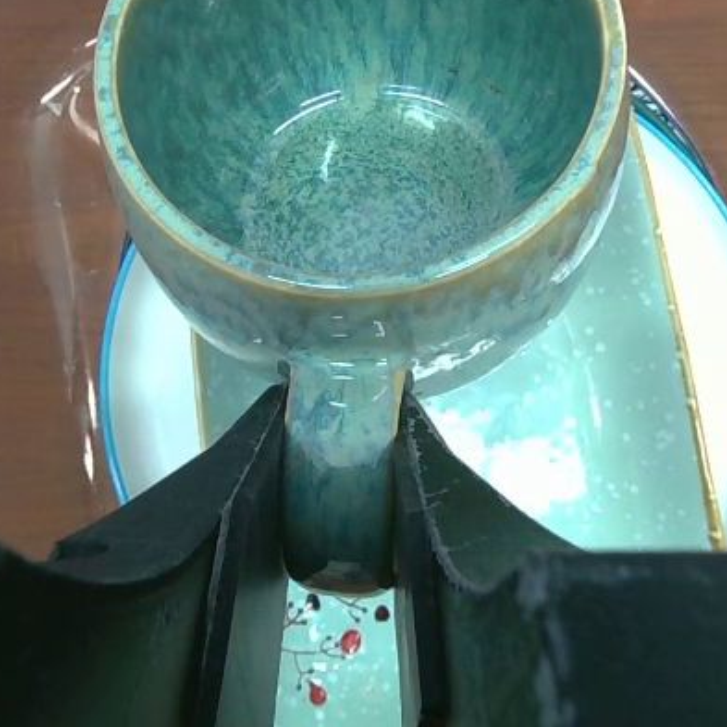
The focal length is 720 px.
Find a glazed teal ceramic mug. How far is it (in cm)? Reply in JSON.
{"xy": [365, 108], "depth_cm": 18.1}
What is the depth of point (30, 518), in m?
0.271
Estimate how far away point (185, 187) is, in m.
0.151
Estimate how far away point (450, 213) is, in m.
0.171
